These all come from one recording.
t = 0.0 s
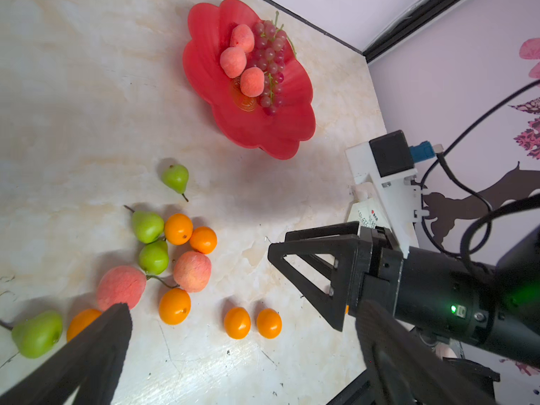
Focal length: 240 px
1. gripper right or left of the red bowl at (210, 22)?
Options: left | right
right
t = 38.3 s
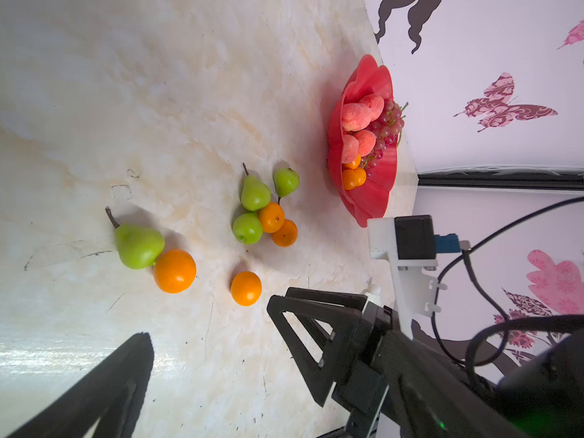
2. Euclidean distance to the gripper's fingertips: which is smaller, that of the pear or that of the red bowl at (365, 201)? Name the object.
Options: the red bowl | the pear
the pear
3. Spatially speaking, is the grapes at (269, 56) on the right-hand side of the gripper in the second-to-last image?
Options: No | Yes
Yes
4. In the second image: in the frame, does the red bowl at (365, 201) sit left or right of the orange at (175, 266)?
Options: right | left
right
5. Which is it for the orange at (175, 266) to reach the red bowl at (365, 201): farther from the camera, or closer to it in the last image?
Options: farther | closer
farther
